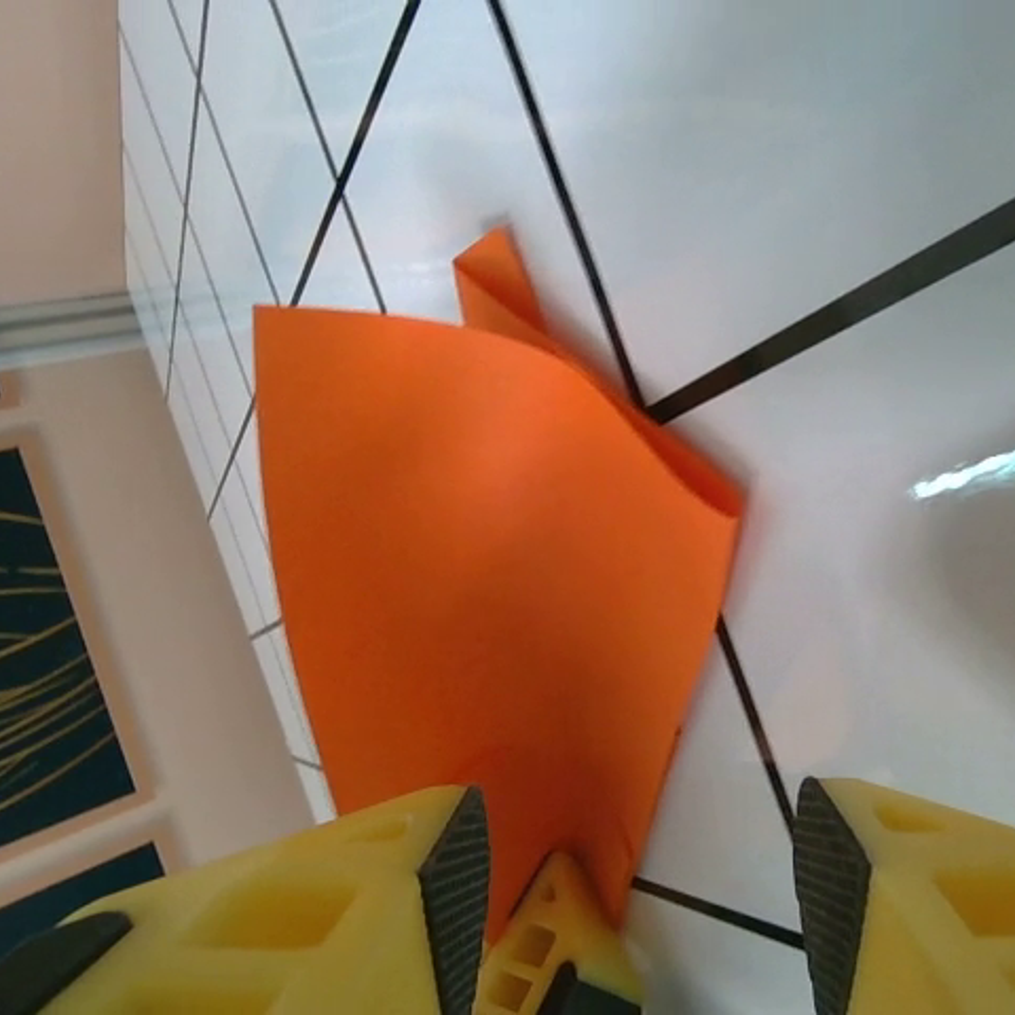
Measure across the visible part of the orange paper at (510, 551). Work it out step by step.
Real span ≈ 14.4 cm
Endpoints: (462, 256), (560, 849)
Span in pixels = √((560 − 462)² + (849 − 256)²) = 601 px
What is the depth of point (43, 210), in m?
0.560
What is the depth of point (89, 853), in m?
0.668
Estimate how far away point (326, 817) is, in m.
0.628
